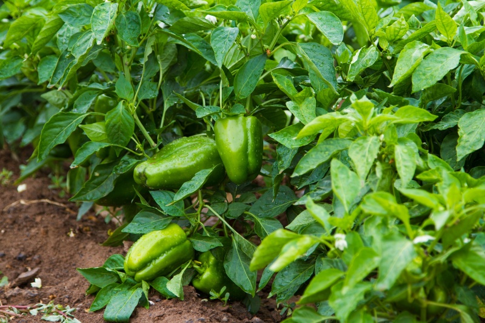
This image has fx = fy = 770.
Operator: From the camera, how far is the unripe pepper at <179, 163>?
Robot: Depth: 106.3 cm.
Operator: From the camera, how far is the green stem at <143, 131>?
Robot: Depth: 110.2 cm.
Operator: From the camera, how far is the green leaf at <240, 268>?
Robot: Depth: 102.1 cm.
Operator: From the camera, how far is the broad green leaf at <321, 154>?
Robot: Depth: 86.5 cm.
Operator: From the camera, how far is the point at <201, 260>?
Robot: Depth: 106.1 cm.
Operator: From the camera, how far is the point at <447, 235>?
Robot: Depth: 78.1 cm.
